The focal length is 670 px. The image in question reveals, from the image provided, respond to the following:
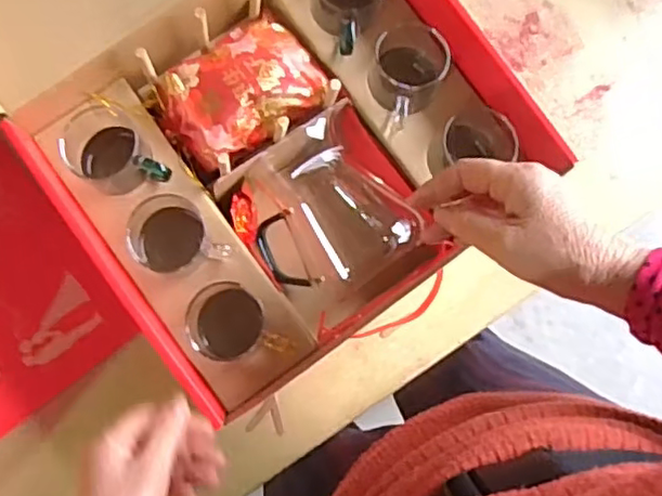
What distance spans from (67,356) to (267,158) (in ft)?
0.804

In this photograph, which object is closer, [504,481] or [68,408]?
[504,481]

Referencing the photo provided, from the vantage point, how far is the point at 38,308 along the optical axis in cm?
56.3

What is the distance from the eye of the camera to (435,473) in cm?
35.6

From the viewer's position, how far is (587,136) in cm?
64.4

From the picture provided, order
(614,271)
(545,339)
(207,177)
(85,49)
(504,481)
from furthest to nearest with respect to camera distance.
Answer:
1. (545,339)
2. (207,177)
3. (85,49)
4. (614,271)
5. (504,481)

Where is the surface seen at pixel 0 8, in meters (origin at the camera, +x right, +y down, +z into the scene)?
(-0.234, -0.169, 0.457)

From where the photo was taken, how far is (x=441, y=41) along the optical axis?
1.781ft

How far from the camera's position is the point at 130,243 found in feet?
1.594

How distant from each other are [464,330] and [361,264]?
4.80 inches

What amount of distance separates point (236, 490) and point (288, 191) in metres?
0.265

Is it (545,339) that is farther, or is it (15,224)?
(545,339)

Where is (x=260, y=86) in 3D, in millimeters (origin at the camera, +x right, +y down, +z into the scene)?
(-57, -128, 528)

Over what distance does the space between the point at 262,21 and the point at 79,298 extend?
285 mm

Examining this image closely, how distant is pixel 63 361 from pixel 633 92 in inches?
22.73

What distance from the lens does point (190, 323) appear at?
49.2cm

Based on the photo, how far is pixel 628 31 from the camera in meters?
0.658

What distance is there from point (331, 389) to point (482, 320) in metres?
0.151

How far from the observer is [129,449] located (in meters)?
0.431

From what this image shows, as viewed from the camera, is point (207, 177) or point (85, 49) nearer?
point (85, 49)

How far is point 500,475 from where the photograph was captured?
13.02 inches

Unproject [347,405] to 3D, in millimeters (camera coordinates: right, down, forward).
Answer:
(13, 139, 591)

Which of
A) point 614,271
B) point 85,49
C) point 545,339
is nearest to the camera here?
point 614,271
